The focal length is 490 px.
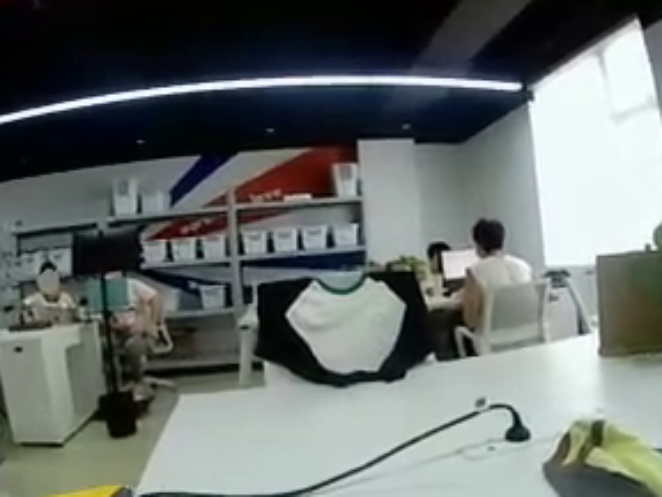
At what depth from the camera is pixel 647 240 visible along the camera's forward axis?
9.614 ft

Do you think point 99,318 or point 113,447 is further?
point 99,318

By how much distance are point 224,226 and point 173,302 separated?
1.006 m

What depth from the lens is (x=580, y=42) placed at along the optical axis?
335.6cm

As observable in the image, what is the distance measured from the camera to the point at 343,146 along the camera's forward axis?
223.42 inches

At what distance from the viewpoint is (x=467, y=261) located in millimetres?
3499

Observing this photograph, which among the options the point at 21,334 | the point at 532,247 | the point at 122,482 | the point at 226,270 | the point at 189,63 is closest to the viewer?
the point at 122,482

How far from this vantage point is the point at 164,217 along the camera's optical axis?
527.4cm

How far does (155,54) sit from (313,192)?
2531mm

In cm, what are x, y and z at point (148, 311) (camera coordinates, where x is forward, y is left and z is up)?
(412.4, 166.5, -54.4)

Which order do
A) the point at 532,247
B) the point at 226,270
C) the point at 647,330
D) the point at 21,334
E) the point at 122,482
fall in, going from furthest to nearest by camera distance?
the point at 226,270 → the point at 532,247 → the point at 21,334 → the point at 122,482 → the point at 647,330

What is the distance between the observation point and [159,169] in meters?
5.405

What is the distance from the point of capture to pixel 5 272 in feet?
16.399

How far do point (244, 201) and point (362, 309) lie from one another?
4.363 metres

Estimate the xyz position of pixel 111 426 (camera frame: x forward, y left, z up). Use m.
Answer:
(3.039, 1.613, -1.227)

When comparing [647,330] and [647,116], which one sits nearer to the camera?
[647,330]

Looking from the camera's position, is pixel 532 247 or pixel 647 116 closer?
pixel 647 116

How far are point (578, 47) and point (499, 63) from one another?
33.14 inches

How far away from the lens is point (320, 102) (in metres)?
4.933

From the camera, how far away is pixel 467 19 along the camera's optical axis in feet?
10.589

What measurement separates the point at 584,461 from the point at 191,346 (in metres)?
4.952

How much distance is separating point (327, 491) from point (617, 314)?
847 mm

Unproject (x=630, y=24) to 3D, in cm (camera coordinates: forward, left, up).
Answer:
(274.5, -210.5, 169.5)
